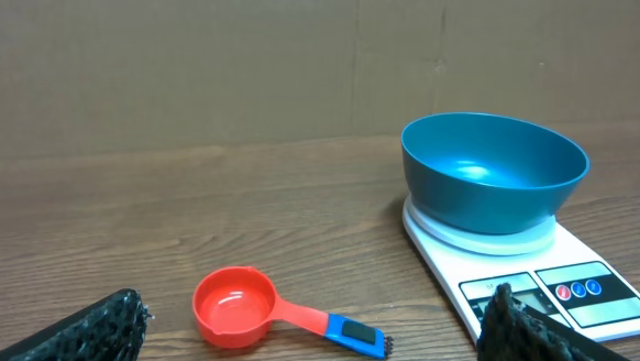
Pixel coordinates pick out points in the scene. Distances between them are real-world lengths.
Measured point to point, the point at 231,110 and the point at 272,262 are 0.315 meters apart.
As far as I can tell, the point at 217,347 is 0.274 meters from the camera.
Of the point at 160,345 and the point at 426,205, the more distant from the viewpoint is the point at 426,205.
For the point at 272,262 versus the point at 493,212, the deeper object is the point at 272,262.
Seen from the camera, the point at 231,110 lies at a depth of 0.584 meters.
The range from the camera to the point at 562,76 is 0.647 meters.
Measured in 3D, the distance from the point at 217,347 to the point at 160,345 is 0.045 meters.
